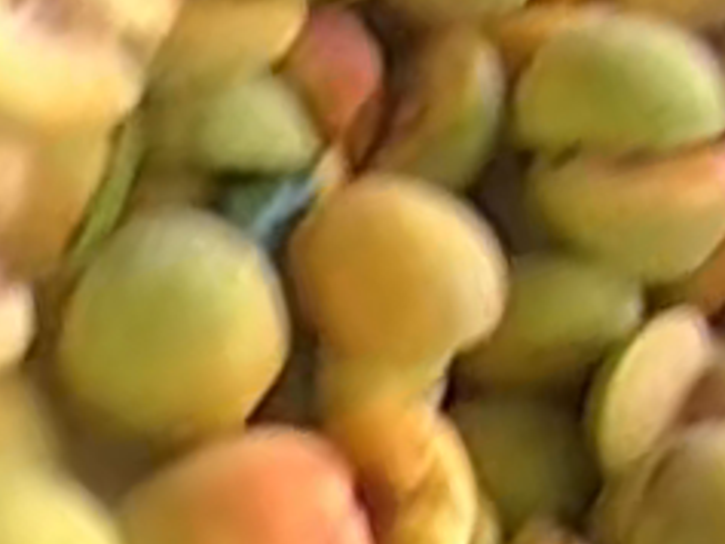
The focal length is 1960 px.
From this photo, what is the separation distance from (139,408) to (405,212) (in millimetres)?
88

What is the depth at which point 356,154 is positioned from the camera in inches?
22.58

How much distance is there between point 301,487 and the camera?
478 mm

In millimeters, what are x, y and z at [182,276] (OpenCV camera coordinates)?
(-46, 1, 495)

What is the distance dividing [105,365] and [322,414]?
5.9 cm

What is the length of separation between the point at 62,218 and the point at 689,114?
0.18 metres

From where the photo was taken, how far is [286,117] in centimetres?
55.1

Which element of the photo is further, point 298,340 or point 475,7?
point 475,7

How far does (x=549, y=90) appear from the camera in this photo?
562 mm

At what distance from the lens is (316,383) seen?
0.52 m

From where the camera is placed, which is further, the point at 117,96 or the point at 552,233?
the point at 552,233

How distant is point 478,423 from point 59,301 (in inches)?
5.09

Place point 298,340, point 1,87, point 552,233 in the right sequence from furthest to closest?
point 552,233 → point 298,340 → point 1,87

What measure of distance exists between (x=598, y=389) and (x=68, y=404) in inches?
5.96

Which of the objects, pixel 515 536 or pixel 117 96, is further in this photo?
pixel 515 536

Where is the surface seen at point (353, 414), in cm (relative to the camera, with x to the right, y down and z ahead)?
(-0.2, 3.7, 50.5)

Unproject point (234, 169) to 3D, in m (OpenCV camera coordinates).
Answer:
(-0.036, -0.028, 0.541)

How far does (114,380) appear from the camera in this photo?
1.620ft

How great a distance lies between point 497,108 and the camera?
0.57 metres

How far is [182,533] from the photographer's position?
18.56 inches

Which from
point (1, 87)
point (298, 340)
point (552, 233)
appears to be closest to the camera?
point (1, 87)

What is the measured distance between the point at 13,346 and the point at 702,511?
0.18 m

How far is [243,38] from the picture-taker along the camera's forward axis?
532mm
